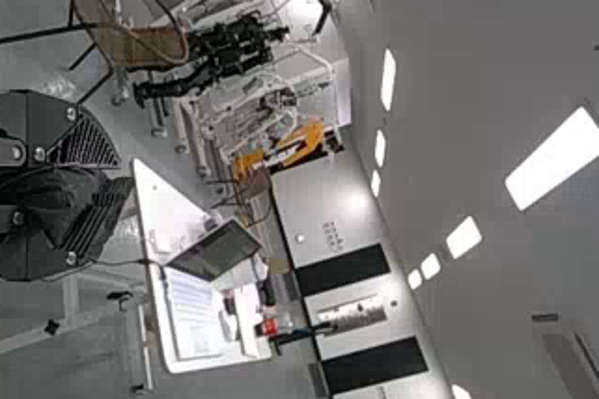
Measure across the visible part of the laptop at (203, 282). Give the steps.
Actual size ≈ 35.9 cm
Endpoints: (177, 354), (227, 221)
Size in the image = sqrt((227 - 177)^2 + (354 - 221)^2) = 142 px
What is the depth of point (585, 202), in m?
2.594
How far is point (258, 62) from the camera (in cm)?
335.5
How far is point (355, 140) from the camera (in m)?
9.354
